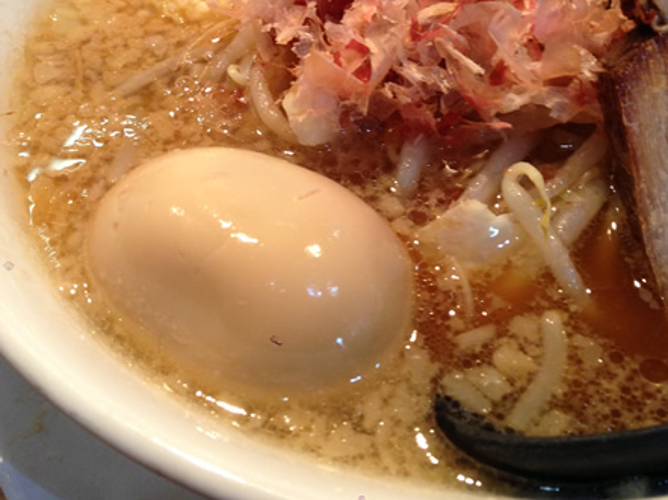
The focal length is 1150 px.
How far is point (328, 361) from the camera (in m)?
0.190
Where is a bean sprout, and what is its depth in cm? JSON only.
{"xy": [541, 227], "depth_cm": 21.0}
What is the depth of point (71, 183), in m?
0.220
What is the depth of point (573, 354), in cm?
19.8
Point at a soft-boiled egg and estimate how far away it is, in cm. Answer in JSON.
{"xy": [253, 269], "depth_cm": 19.0}
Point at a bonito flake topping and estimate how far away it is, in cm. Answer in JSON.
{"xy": [425, 30], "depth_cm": 22.1}
